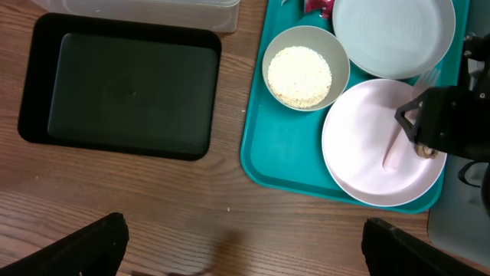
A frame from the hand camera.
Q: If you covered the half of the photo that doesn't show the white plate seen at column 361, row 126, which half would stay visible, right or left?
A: right
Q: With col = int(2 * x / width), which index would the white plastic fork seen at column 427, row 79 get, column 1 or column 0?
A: column 1
